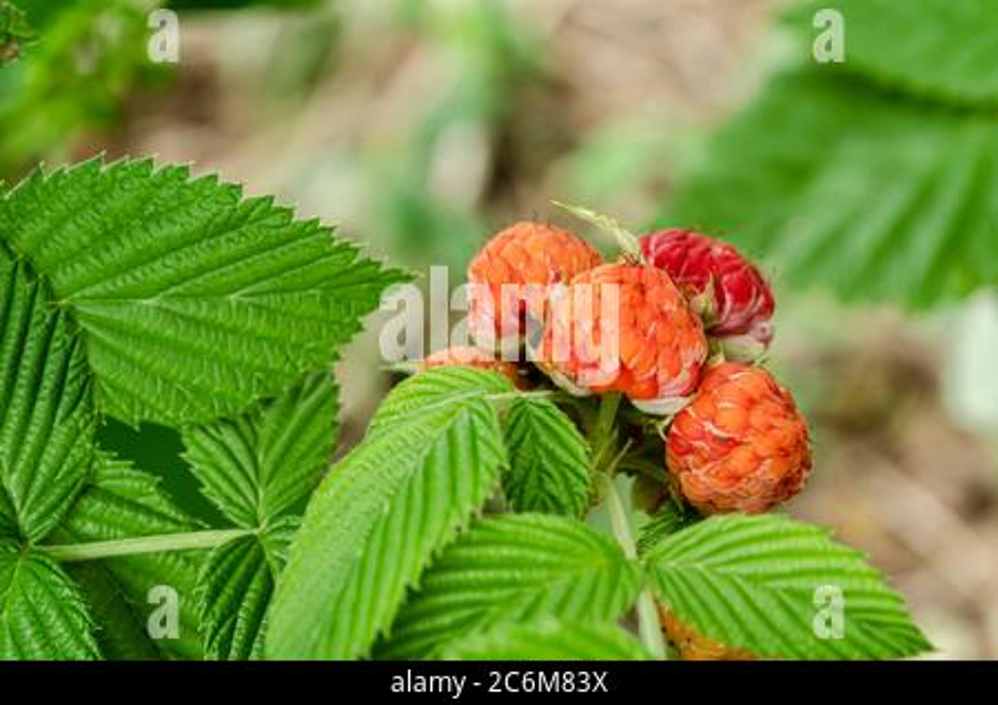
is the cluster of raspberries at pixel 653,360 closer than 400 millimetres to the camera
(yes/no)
Yes
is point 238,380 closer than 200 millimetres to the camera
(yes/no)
No
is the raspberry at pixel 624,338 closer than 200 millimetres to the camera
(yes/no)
No
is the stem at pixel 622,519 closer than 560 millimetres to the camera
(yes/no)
Yes
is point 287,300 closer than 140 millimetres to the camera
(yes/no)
No
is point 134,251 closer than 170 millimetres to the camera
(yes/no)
No
